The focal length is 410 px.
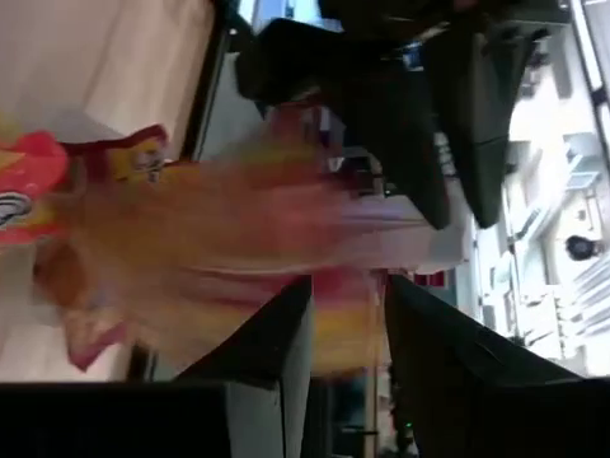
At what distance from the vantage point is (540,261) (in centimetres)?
377.5

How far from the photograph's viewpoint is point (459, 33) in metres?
0.132

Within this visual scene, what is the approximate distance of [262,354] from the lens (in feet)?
0.218

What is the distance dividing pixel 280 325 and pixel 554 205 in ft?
13.662

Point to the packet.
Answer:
[233, 218]

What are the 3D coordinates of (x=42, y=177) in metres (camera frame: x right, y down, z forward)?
(-0.085, -0.017, 0.136)

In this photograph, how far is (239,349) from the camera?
68mm

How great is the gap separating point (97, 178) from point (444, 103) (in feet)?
0.709

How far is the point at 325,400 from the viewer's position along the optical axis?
2.476m

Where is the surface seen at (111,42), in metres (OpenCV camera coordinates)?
(-0.172, -0.166, 0.372)

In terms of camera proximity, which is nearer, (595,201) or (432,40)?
(432,40)

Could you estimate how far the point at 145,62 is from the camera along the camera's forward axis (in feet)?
1.373

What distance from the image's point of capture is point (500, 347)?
68 millimetres

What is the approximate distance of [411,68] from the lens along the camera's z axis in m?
0.172

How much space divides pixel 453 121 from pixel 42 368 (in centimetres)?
31.3

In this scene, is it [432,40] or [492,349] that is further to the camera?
[432,40]

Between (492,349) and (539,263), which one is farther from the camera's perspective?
(539,263)

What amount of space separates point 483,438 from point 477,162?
0.352 ft
